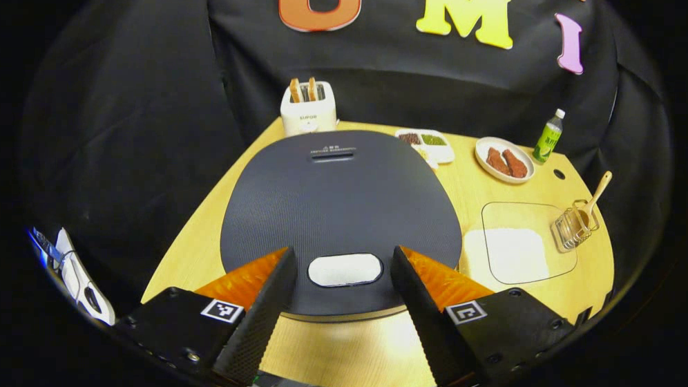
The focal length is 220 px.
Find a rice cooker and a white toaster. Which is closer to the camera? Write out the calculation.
Rice cooker: at (337, 198), depth ~ 17.9 cm
White toaster: at (308, 110), depth ~ 41.4 cm
Depths: 17.9 < 41.4
Closer: rice cooker
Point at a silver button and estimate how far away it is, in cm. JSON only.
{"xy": [345, 269], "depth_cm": 13.0}
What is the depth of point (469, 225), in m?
0.358
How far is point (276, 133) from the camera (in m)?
0.644
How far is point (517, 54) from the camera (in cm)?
48.0
